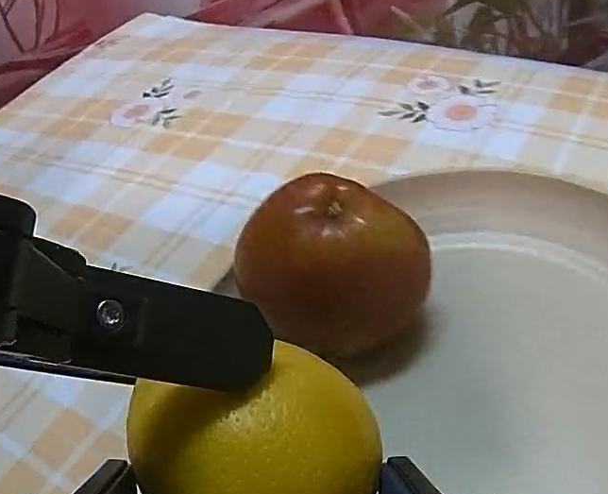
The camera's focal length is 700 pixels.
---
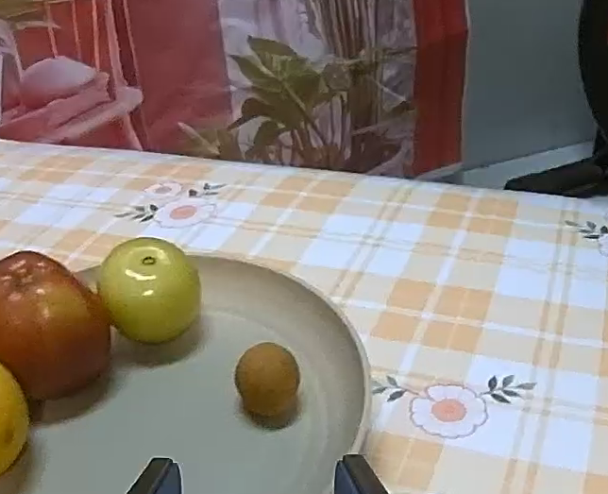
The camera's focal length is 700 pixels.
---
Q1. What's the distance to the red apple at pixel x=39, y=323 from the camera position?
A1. 0.263 m

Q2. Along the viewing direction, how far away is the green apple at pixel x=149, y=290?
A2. 0.297 m

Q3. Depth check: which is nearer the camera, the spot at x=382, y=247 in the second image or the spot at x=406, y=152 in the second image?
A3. the spot at x=382, y=247 in the second image

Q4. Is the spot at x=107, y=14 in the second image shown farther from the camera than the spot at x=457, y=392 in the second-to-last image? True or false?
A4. true

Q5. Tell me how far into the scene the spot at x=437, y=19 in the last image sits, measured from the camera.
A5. 0.959 m

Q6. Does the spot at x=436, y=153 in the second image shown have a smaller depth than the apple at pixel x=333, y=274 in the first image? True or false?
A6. false

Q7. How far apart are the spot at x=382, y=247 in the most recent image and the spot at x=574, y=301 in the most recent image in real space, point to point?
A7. 0.109 m

